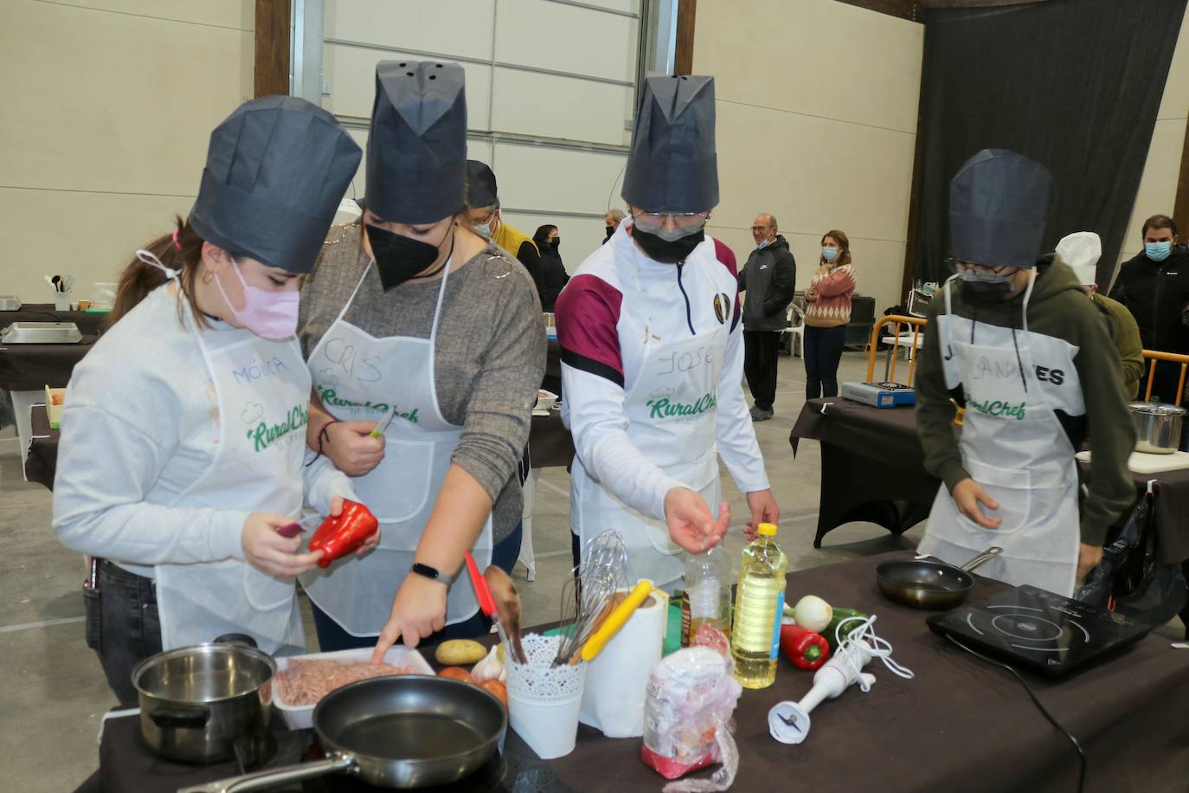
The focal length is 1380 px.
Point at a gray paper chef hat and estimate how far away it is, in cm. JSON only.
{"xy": [275, 181], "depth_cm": 226.3}
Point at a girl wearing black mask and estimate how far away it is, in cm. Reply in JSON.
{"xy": [417, 375], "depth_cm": 260.3}
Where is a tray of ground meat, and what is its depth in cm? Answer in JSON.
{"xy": [332, 677], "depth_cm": 223.8}
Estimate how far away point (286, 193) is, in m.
2.268
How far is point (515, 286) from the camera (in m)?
2.665
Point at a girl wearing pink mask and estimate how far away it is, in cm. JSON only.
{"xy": [206, 405], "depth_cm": 230.8}
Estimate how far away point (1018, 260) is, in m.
3.224
